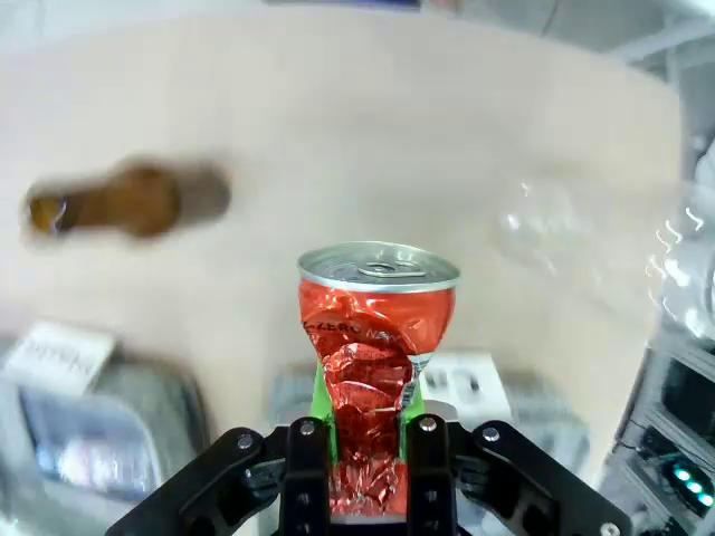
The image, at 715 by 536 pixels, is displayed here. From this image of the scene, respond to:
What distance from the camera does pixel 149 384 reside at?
303mm

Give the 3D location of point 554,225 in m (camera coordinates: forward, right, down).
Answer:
(0.322, 0.171, -0.044)

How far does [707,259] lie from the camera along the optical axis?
334 millimetres

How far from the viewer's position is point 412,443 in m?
0.10

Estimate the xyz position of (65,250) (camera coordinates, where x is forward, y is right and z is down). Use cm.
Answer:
(31.8, -28.1, -2.4)

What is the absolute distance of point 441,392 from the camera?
0.982 ft

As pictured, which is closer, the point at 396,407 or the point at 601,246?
the point at 396,407

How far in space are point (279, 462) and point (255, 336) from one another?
0.808 feet

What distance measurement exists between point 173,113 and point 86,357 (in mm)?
228

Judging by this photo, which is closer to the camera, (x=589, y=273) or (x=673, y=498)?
(x=589, y=273)

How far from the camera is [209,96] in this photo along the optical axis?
0.29 m

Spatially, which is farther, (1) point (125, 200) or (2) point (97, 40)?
(2) point (97, 40)

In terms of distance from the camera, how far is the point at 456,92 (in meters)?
0.30

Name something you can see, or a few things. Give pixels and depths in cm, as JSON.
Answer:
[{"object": "red can", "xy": [375, 357], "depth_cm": 11.9}]

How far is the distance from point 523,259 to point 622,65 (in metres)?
0.22

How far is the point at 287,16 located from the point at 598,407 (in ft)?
1.58

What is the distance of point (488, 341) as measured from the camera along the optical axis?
0.34 meters

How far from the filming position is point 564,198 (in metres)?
0.32
